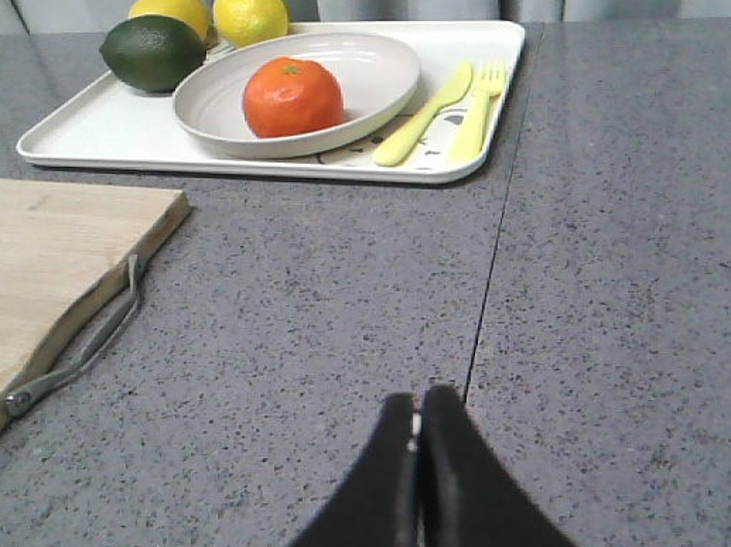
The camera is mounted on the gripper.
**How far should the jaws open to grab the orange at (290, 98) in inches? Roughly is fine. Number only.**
3

